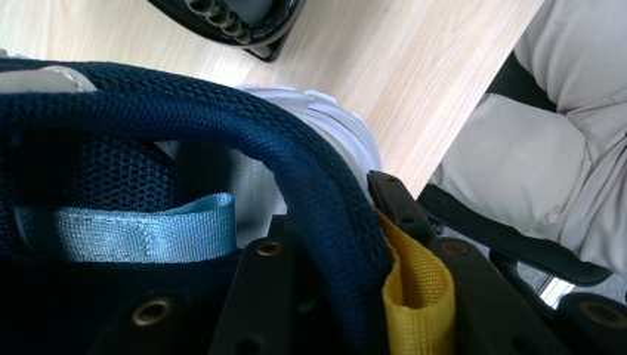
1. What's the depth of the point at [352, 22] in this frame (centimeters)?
It's roughly 37.1 centimeters from the lens.
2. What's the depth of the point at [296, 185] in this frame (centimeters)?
It's roughly 7.5 centimeters from the lens.
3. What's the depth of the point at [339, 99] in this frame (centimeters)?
It's roughly 39.2 centimeters from the lens.
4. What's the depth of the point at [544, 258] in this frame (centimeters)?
It's roughly 59.7 centimeters from the lens.
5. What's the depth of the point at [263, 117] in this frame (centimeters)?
It's roughly 7.7 centimeters from the lens.
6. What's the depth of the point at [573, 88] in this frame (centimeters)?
It's roughly 49.5 centimeters from the lens.
